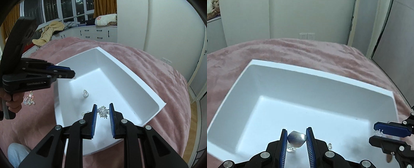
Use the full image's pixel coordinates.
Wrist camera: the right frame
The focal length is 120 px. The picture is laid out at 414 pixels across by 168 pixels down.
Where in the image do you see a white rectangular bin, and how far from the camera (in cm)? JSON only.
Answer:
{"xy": [313, 76], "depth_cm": 20.5}

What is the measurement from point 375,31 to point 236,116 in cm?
162.1

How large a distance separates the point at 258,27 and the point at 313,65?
751 millimetres

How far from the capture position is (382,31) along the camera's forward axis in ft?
4.32

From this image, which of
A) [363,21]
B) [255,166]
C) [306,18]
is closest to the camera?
[255,166]

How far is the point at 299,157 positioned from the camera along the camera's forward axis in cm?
19.3

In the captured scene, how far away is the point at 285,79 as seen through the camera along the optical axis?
0.22m

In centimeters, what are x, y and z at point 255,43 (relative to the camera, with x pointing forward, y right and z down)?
(43.1, -21.4, -17.1)

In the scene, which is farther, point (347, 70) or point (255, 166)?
point (347, 70)

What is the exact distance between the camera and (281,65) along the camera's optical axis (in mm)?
211

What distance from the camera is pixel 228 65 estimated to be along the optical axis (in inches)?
12.87

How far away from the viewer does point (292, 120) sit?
245 millimetres

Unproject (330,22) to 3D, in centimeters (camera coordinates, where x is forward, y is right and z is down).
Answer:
(112.6, 21.8, -63.3)

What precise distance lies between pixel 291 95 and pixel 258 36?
33.47 inches

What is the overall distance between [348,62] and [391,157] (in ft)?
1.02

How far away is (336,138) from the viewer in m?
0.23

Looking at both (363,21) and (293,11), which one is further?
(363,21)

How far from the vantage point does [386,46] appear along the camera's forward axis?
132.5 cm
